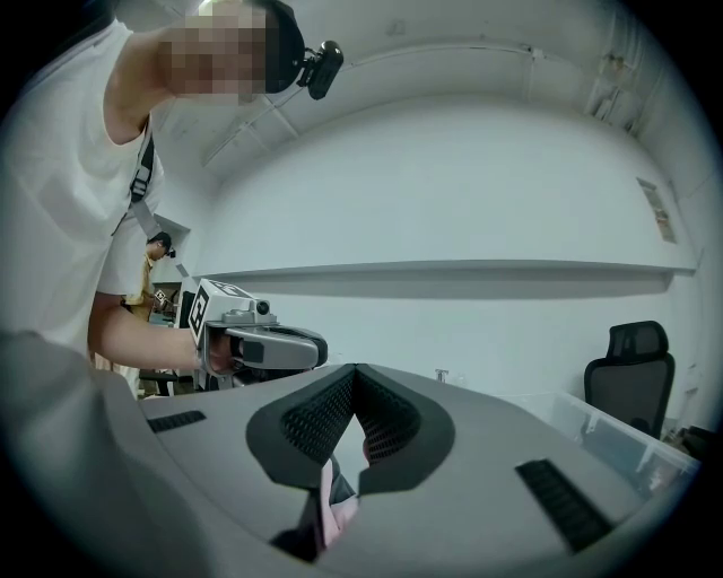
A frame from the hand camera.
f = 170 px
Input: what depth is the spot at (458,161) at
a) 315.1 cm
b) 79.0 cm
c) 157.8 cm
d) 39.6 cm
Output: b)
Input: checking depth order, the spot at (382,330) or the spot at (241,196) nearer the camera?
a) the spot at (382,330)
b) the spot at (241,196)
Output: a)
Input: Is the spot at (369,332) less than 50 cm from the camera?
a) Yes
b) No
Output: b)
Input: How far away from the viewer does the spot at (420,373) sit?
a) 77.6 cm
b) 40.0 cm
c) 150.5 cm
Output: a)
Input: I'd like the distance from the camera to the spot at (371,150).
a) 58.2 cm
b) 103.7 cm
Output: b)
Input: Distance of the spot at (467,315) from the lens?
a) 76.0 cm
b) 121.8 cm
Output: a)
